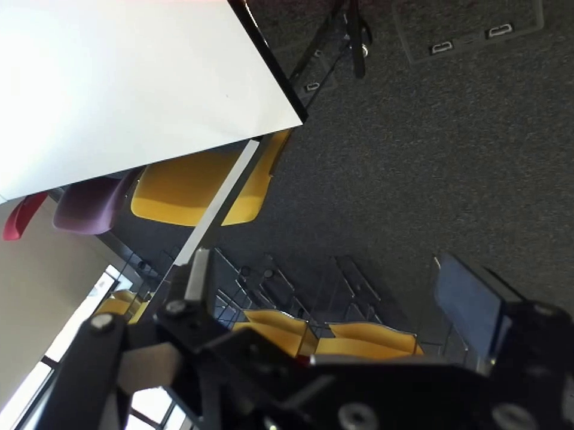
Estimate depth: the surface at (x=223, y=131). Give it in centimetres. 76.3 centimetres
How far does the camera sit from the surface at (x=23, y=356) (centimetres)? 323.8 centimetres
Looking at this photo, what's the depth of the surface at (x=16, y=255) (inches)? 126.8 inches
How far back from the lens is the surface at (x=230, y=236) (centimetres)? 271.6 centimetres
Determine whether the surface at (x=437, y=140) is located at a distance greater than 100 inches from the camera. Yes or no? no
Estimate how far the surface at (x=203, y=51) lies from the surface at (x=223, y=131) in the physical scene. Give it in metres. 0.164 metres
